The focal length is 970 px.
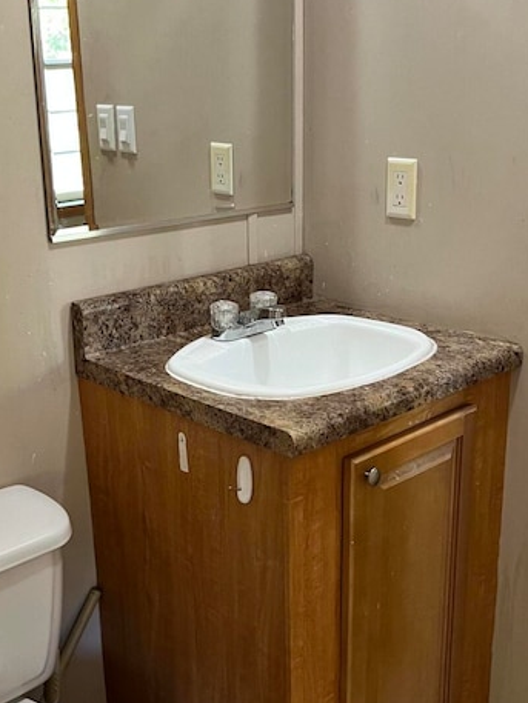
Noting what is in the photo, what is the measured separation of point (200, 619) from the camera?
168 centimetres

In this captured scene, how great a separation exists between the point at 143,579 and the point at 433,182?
0.92 metres

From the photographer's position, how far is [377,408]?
1.50 m

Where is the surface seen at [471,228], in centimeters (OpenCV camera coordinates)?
(38, -23, 181)

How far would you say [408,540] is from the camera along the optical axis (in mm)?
1669

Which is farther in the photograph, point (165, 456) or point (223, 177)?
point (223, 177)

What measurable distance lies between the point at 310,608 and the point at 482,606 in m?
0.53

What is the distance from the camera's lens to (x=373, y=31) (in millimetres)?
1877

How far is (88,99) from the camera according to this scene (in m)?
1.72

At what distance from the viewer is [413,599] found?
67.7 inches

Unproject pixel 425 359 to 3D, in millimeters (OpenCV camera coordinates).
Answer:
(282, 14, 1706)

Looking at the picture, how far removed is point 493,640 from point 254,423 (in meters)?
0.86

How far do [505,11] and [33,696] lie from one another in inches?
59.0

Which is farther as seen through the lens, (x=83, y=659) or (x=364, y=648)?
(x=83, y=659)

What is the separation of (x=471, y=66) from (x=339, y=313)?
54 centimetres

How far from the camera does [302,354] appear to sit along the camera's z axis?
1904mm

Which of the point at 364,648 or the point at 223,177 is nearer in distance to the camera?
the point at 364,648

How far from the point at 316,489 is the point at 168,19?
93 centimetres

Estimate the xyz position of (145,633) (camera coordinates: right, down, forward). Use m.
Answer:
(-0.23, 0.54, 1.83)

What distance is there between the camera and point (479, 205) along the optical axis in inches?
70.3

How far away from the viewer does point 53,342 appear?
5.73 feet
